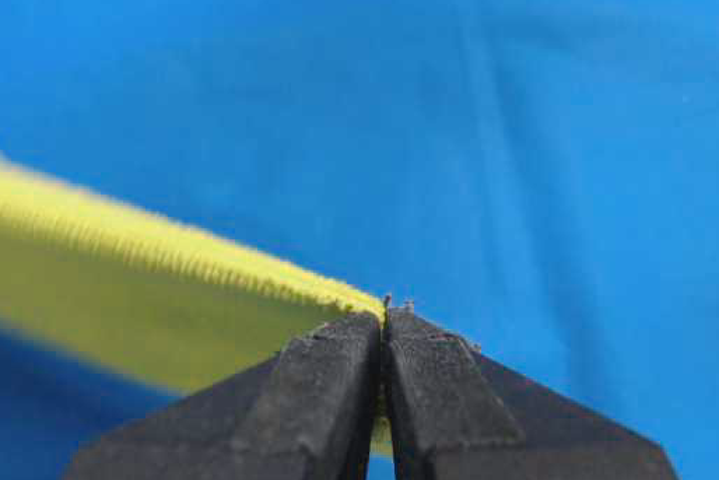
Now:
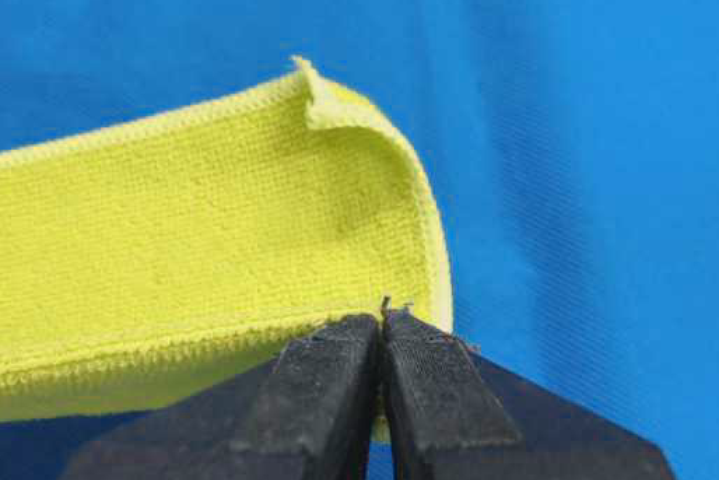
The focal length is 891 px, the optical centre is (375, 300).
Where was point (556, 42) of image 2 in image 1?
[566, 195]
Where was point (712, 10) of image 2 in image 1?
[668, 175]
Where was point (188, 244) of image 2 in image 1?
hidden
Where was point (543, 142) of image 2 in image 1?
[558, 258]
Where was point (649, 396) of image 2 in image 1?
[629, 418]
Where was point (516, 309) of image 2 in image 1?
[542, 363]
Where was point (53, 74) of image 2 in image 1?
[239, 214]
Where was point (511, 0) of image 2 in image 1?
[537, 169]
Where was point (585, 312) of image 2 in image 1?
[587, 365]
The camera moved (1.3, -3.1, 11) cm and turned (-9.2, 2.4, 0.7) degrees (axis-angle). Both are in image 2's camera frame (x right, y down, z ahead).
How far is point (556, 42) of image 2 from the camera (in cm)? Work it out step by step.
Same point in image 1: (566, 195)
Lens distortion: small
With the camera's turn undone = (566, 195) rotated by (9.2, -2.4, -0.7) degrees = (531, 45)
Shift in x = 531 - 556 = -25 px
Pixels from centre = 531 - 375 = 156 px
Depth = (focal length * move right - pixels from centre * move ahead) / shift = (891 * 1.3 - 156 * 11) / (-25) = (1158.3 - 1716) / (-25) = -557.7 / (-25) = 22.3 cm
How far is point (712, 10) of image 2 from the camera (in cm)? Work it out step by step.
Same point in image 1: (668, 175)
Lens distortion: small
With the camera's turn undone = (668, 175) rotated by (9.2, -2.4, -0.7) degrees = (635, 24)
Shift in x = 635 - 712 = -77 px
Pixels from centre = 635 - 375 = 260 px
Depth = (focal length * move right - pixels from centre * move ahead) / shift = (891 * 1.3 - 260 * 11) / (-77) = (1158.3 - 2860) / (-77) = -1701.7 / (-77) = 22.1 cm
